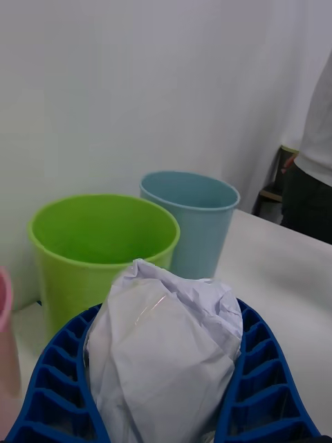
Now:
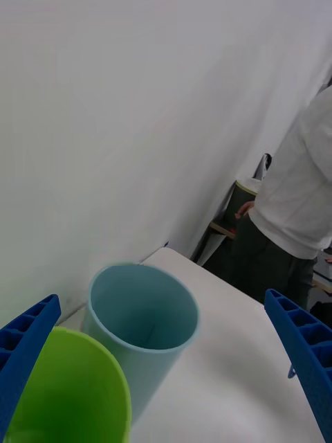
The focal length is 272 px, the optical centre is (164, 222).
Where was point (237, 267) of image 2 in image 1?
[291, 220]
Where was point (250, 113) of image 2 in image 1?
[282, 63]
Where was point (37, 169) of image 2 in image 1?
[91, 86]
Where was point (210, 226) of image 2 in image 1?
[261, 194]
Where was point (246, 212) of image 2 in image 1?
[292, 163]
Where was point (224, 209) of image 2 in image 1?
[273, 178]
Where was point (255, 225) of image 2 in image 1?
[303, 171]
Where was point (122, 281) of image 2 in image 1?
[169, 190]
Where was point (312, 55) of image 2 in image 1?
out of view
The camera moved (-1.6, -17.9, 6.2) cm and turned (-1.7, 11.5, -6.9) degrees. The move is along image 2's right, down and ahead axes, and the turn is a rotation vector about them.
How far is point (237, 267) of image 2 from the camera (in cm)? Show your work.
In image 1: (291, 220)
Lens distortion: small
Without the rotation = (291, 220) rotated by (1.7, -11.5, 6.9) degrees = (229, 223)
Parallax in y = 223 - 267 = -44 px
Pixels from centre = 223 - 222 = 1 px
Depth = (focal length · move down - pixels from centre · move ahead) / parallax = (272 · (-17.9) - 1 · 6.2) / (-44) = (-4868.8 - 6.2) / (-44) = -4875 / (-44) = 110.8 cm
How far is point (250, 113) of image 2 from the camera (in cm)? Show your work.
In image 1: (282, 63)
Lens distortion: small
Without the rotation = (282, 63) rotated by (1.7, -11.5, 6.9) degrees = (240, 75)
Parallax in y = 75 - 113 = -38 px
Pixels from centre = 75 - 222 = -147 px
Depth = (focal length · move down - pixels from centre · move ahead) / parallax = (272 · (-17.9) - (-147) · 6.2) / (-38) = (-4868.8 - (-911.4)) / (-38) = -3957.4 / (-38) = 104.1 cm
